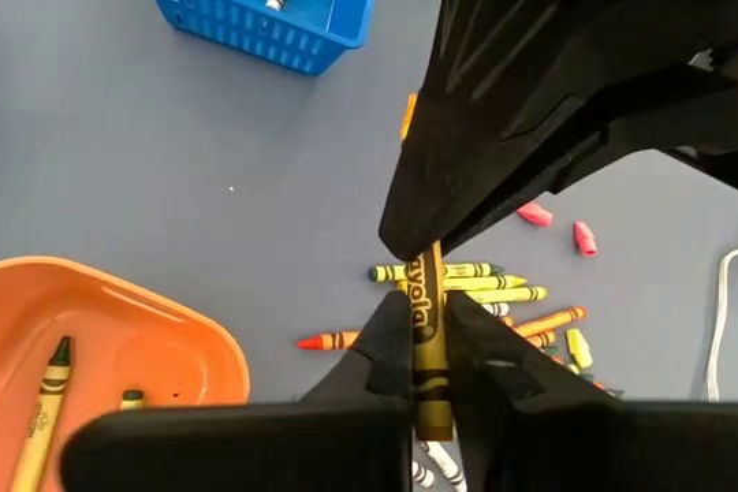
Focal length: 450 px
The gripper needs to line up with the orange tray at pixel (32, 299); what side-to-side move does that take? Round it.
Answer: It comes to 15 centimeters to the left.
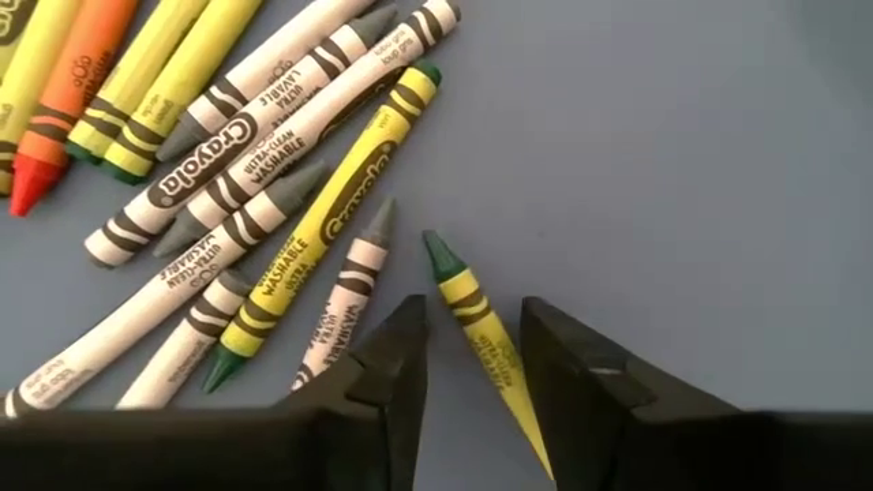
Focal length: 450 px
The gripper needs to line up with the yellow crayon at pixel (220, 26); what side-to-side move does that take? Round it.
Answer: It comes to 6 centimeters to the left.
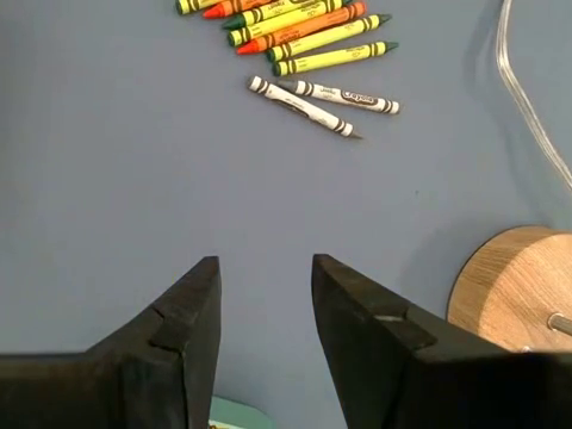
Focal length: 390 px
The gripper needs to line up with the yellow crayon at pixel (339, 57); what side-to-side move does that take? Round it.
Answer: It comes to 6 centimeters to the right.
